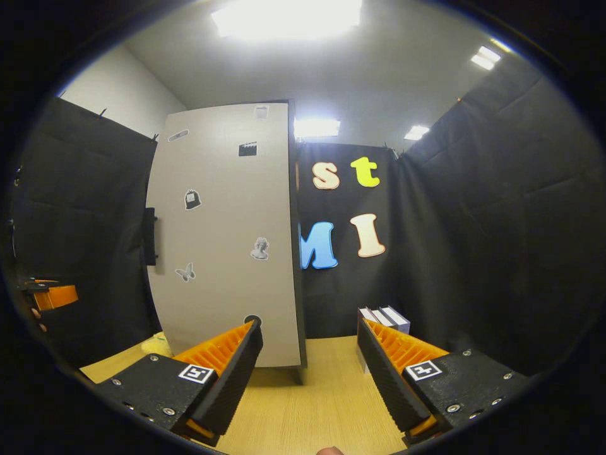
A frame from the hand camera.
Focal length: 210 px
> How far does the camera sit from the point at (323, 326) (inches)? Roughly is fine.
Its depth is about 38 in.
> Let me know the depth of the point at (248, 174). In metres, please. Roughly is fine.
It's 0.42 m away.
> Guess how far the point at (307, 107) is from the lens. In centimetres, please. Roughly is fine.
The camera is 238 cm from the point at (307, 107).
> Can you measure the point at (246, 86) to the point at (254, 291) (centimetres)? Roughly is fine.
Best guess: 281 cm.
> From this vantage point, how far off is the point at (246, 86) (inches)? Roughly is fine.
I'd say 77 in.
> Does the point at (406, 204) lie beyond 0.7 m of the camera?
yes
